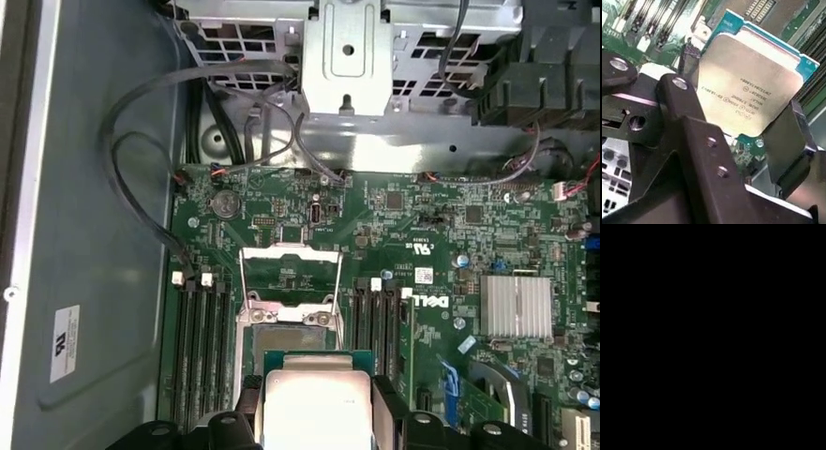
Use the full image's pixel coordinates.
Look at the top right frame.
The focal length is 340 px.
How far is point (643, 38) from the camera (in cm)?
23.4
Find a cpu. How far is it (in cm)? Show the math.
Location: (755, 81)
Endpoints: (701, 54), (785, 106)
Size in the image = √((785 − 701)² + (106 − 54)²) = 99 px
Actual size ≈ 4.4 cm
Depth = focal length × actual size / size in the image = 340 × 4.4 / 99 = 15.1 cm
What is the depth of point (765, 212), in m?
0.086
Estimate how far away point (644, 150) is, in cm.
11.1
